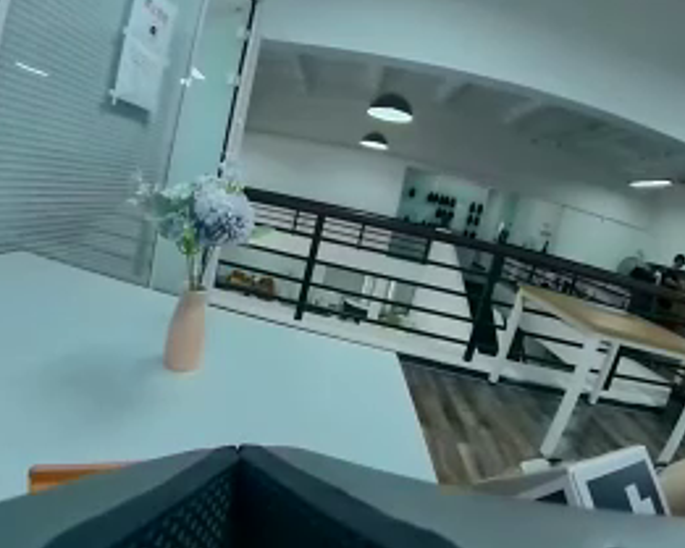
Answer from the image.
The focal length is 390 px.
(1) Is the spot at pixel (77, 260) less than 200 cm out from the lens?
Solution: yes
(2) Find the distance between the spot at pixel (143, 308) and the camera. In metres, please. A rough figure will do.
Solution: 0.77
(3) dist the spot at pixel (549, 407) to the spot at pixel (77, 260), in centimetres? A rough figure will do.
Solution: 312
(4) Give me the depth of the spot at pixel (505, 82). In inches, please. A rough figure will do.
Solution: 107
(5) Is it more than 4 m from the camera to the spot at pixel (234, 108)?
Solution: no
